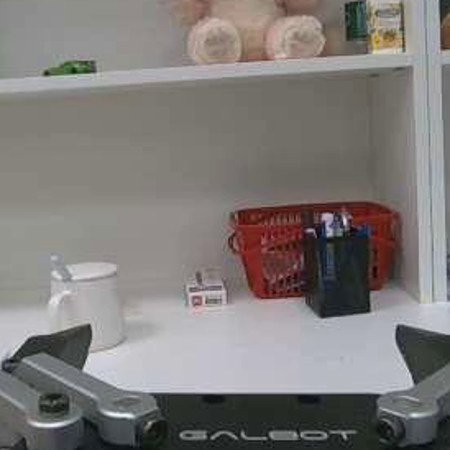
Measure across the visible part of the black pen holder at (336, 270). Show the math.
True size ≈ 10.5 cm
Opposite edges: (336, 239), (338, 316)
Size in the image = sqrt((338 - 336)^2 + (316 - 239)^2) = 77 px
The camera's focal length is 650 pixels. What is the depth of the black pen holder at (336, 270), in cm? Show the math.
Depth = focal length * true size / size in the image = 650 * 10.5 / 77 = 88.6 cm
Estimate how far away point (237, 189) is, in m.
1.11
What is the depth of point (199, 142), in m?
1.10
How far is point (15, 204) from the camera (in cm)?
111.3
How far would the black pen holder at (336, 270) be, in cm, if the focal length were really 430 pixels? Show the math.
Depth = focal length * true size / size in the image = 430 * 10.5 / 77 = 58.6 cm
